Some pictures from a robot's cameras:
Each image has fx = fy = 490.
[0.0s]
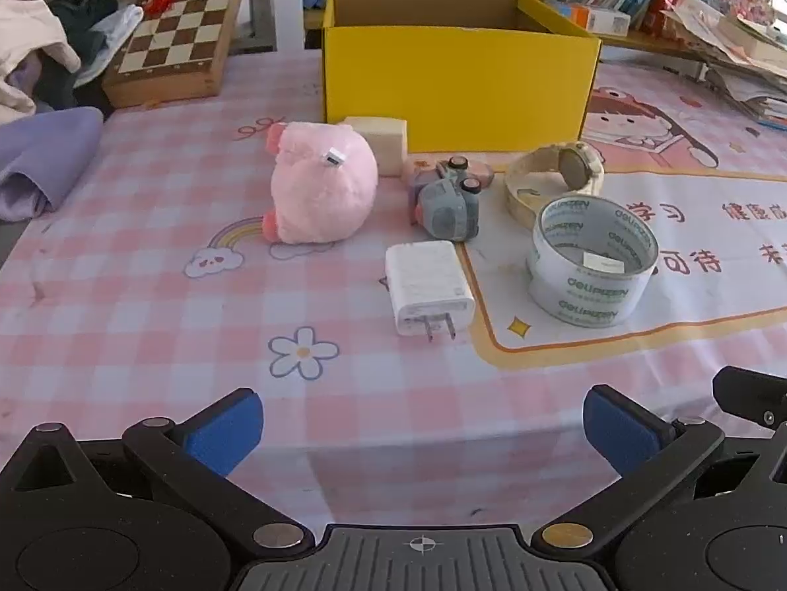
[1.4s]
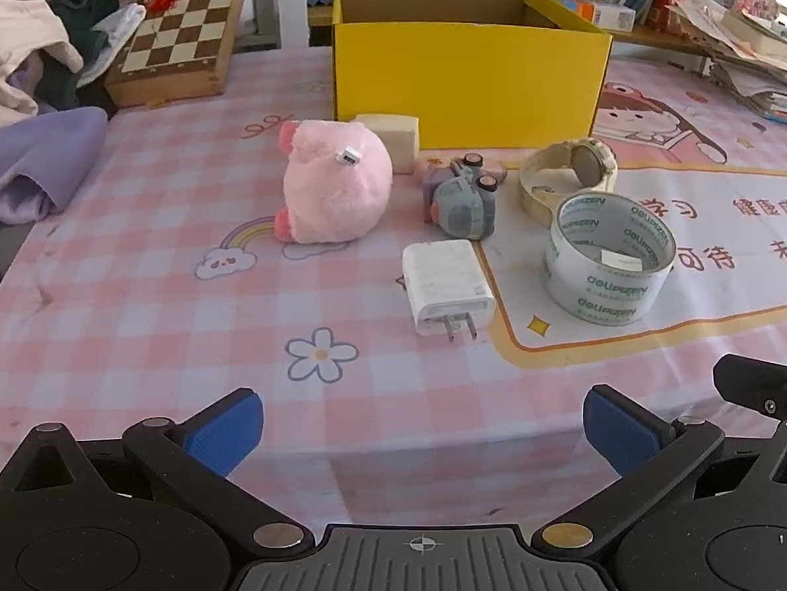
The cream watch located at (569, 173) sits 41.3 centimetres from the camera.
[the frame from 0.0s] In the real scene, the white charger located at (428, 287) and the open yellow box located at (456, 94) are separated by 20.0 centimetres, point to point.
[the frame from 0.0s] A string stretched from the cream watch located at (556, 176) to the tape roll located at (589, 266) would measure 14.6 centimetres.
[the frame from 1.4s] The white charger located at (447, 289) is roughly 4.5 centimetres across.
